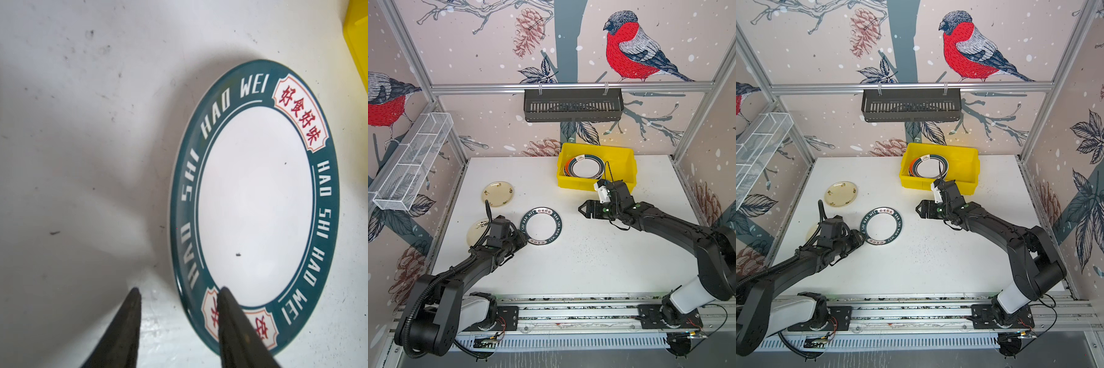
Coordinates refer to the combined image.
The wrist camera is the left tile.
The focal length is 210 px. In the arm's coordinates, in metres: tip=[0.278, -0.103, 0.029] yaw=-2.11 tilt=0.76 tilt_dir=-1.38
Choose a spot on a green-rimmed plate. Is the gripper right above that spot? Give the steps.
Green-rimmed plate: pixel (255, 197)
Spot straight below the gripper: (178, 296)
Error right in the image: about 0.077 m
Error up in the image: about 0.039 m
Image right, in the arm's axes = (cos(yaw), sin(yaw)) = (cos(-2.11), sin(-2.11)) = (-0.513, -0.858)
Image up, in the arm's axes = (-sin(yaw), cos(yaw)) = (0.858, -0.513)
Move = error right * image right + error up * image up = 0.077 * (-0.513, -0.858) + 0.039 * (0.858, -0.513) = (-0.006, -0.086) m
New position = tip + move = (0.278, -0.103) + (-0.006, -0.086) = (0.272, -0.189) m
Distance to move = sqrt((-0.006)^2 + (-0.086)^2) = 0.086 m
Lined up (within 0.02 m)? 0.086 >= 0.02, so no
